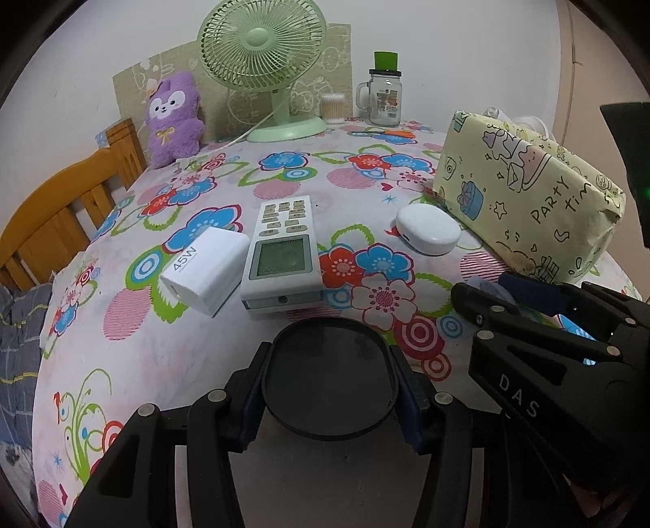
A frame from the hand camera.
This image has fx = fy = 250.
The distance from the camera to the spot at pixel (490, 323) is 9.3 centimeters.
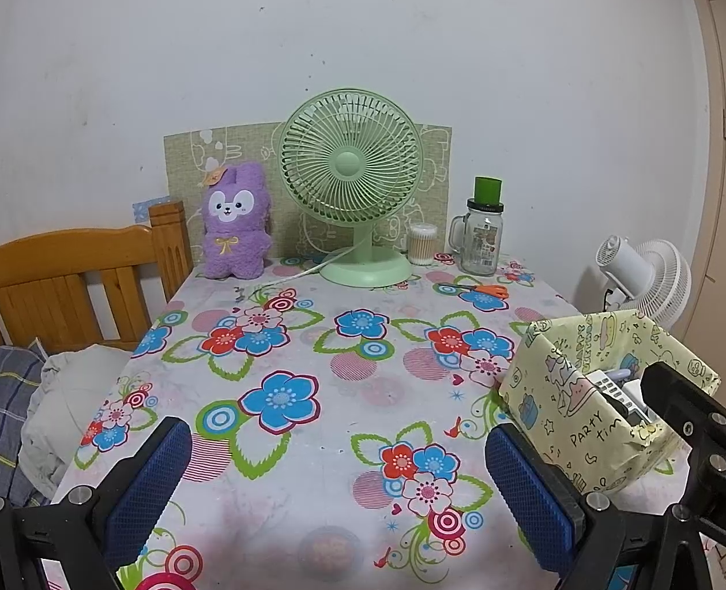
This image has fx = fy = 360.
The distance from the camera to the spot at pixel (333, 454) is 28.6 centimeters.
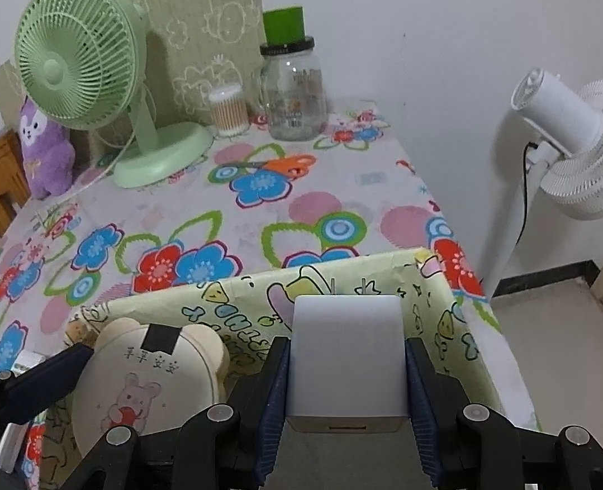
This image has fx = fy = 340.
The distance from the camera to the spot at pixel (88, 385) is 12.3 centimeters.
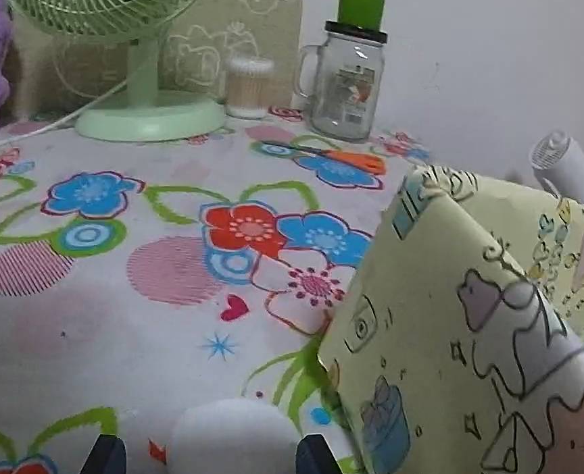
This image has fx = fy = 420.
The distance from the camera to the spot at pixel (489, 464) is 7.6 centimeters.
